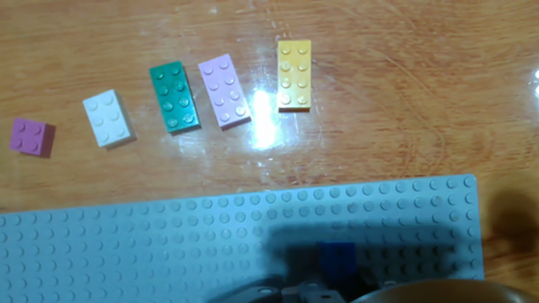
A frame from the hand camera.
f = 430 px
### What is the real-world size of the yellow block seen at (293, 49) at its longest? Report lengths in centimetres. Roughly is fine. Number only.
3

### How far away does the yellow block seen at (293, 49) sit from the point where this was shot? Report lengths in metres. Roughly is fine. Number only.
0.20

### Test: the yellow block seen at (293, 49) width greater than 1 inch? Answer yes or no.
No.

